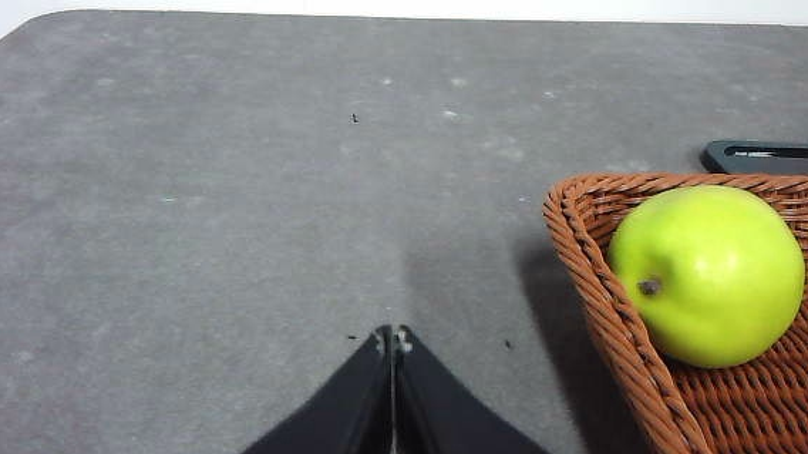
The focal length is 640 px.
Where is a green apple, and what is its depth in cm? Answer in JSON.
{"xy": [706, 259], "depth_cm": 24.0}
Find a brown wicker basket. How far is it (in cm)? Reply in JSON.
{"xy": [760, 416], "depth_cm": 25.7}
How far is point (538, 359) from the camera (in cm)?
29.7
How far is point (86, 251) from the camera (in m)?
0.352
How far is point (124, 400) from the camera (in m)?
0.267
